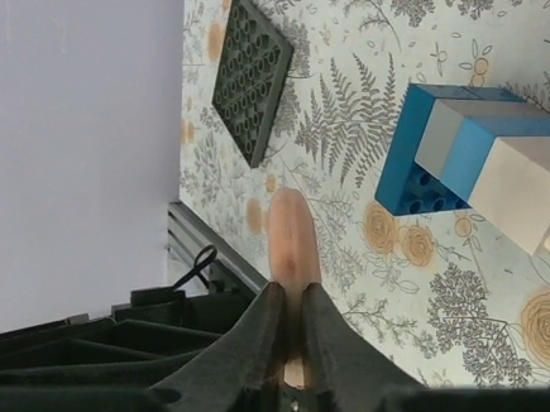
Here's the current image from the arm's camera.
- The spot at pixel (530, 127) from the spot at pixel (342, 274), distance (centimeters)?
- 22.9 cm
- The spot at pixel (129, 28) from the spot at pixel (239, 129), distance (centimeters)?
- 30.3 cm
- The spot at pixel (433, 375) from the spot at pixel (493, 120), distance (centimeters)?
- 18.8 cm
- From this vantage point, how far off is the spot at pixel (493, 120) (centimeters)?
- 23.1 cm
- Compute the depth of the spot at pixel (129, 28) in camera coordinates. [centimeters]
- 76.5 cm
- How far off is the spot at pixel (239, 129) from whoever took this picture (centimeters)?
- 57.0 cm
